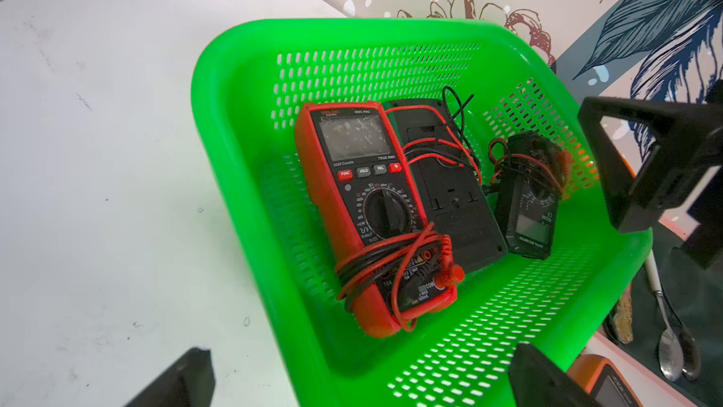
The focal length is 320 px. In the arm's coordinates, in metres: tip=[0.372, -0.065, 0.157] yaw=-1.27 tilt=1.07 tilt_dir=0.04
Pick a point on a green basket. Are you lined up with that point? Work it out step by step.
Green basket: pixel (407, 398)
Where the gripper would land if lowered straight down: (314, 366)
Offset right in the image ≈ 0.070 m
Offset up in the image ≈ -0.012 m
Image right, in the arm's axes = (cos(yaw), sin(yaw)) = (cos(-1.27), sin(-1.27)) = (0.296, -0.955)
Image up, in the arm's axes = (-sin(yaw), cos(yaw)) = (0.955, 0.296)
Move = offset right · image right + offset up · image up = 0.070 · (0.296, -0.955) + (-0.012) · (0.955, 0.296) = (0.009, -0.070) m
Goal = tip + move = (0.372, -0.065) + (0.009, -0.070) = (0.381, -0.135) m
Length of the move = √(0.009² + (-0.070)²) = 0.071 m
Lined up (within 0.02 m)? 0.071 ≥ 0.02, so no
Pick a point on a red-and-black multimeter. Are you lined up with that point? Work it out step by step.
Red-and-black multimeter: pixel (360, 183)
Where the gripper would land if lowered straight down: (314, 366)
Offset right in the image ≈ 0.038 m
Offset up in the image ≈ 0.114 m
Image right, in the arm's axes = (cos(yaw), sin(yaw)) = (cos(-1.27), sin(-1.27)) = (0.296, -0.955)
Image up, in the arm's axes = (-sin(yaw), cos(yaw)) = (0.955, 0.296)
Move = offset right · image right + offset up · image up = 0.038 · (0.296, -0.955) + 0.114 · (0.955, 0.296) = (0.120, -0.003) m
Goal = tip + move = (0.372, -0.065) + (0.120, -0.003) = (0.492, -0.068) m
Length of the move = √(0.120² + (-0.003)²) = 0.120 m
Lined up (within 0.02 m)? 0.120 ≥ 0.02, so no
